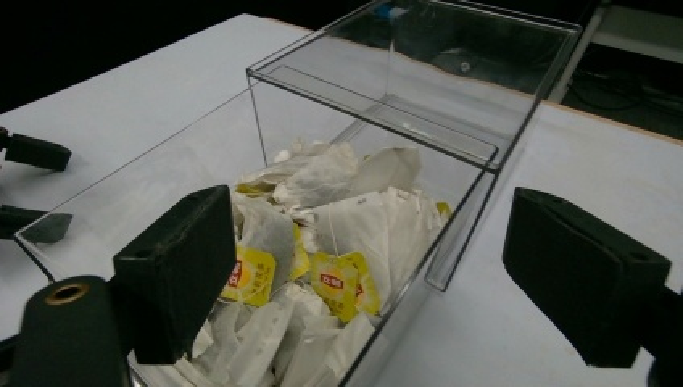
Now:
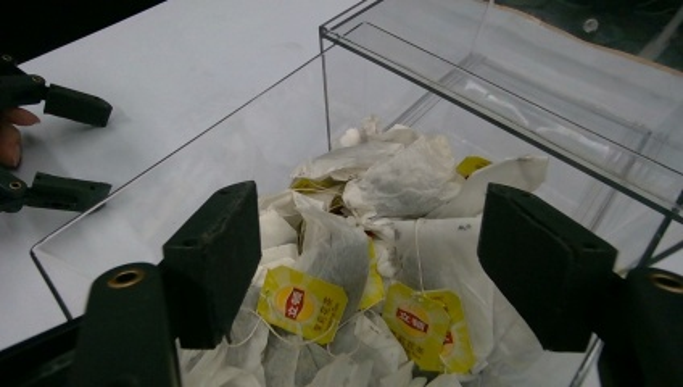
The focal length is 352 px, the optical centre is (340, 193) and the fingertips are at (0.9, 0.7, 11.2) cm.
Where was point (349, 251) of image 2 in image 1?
[275, 226]
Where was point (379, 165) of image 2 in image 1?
[301, 170]
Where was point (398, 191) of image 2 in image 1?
[316, 186]
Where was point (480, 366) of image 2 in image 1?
[385, 308]
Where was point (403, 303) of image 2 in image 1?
[323, 268]
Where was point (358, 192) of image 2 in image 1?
[285, 191]
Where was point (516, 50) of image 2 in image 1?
[421, 90]
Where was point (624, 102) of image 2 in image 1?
[501, 121]
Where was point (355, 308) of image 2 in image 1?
[286, 277]
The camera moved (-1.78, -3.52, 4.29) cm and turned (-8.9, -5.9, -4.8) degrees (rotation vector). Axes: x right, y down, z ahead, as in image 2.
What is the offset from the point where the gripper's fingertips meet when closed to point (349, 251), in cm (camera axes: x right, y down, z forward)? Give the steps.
In image 1: (275, 226)
Lens distortion: small
With the camera's turn undone = (275, 226) rotated by (8.9, 5.9, 4.8) degrees = (312, 167)
Shift in y = 167 - 251 = -84 px
Pixels from centre = 167 - 193 = -26 px
Depth = (focal length × move down - pixels from centre × move ahead) / shift = (352 × (-3.52) - (-26) × 4.29) / (-84) = (-1239.04 - (-111.54)) / (-84) = -1127.5 / (-84) = 13.4 cm
Right of the camera = (x - centre x) × depth / focal length = (349 - 340) × 13.4 / 352 = 0.3 cm
Down from the camera = (y - centre y) × depth / focal length = (251 - 193) × 13.4 / 352 = 2.2 cm
Offset = (right, down, depth) - fingertips = (0.3, 2.2, 13.4) - (0.9, 0.7, 11.2) = (-0.6, 1.5, 2.2) cm
Between the fingers? no
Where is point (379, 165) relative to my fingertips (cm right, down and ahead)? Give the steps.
In image 1: (301, 170)
Lens distortion: small
With the camera's turn undone = (301, 170) rotated by (8.9, 5.9, 4.8) degrees = (341, 113)
Shift in y = 113 - 165 = -52 px
Pixels from centre = 113 - 193 = -80 px
Depth = (focal length × move down - pixels from centre × move ahead) / shift = (352 × (-3.52) - (-80) × 4.29) / (-52) = (-1239.04 - (-343.2)) / (-52) = -895.84 / (-52) = 17.2 cm
Right of the camera = (x - centre x) × depth / focal length = (379 - 340) × 17.2 / 352 = 1.9 cm
Down from the camera = (y - centre y) × depth / focal length = (165 - 193) × 17.2 / 352 = -1.4 cm
Offset = (right, down, depth) - fingertips = (1.9, -1.4, 17.2) - (0.9, 0.7, 11.2) = (1.0, -2.1, 6.0) cm
Between the fingers? no
